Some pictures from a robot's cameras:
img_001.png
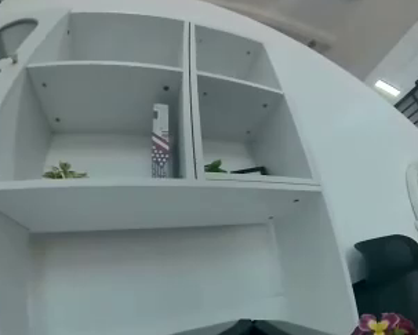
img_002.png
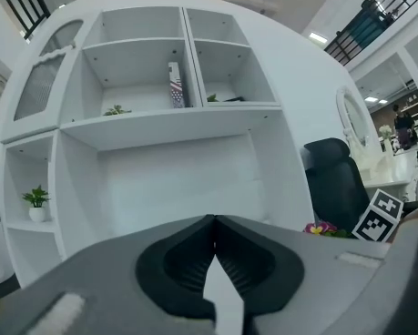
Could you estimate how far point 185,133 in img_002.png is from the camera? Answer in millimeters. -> 489mm
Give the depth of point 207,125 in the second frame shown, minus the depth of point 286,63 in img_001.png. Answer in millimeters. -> -775mm
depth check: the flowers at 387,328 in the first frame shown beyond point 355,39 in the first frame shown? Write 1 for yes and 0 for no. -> 0
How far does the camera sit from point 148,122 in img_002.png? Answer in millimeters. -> 349mm
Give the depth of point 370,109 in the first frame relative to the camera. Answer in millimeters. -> 1298mm
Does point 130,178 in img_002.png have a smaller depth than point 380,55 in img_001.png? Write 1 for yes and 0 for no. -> 1
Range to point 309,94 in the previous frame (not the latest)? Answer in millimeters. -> 1106mm
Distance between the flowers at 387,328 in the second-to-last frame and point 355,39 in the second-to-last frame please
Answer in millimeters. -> 5627mm
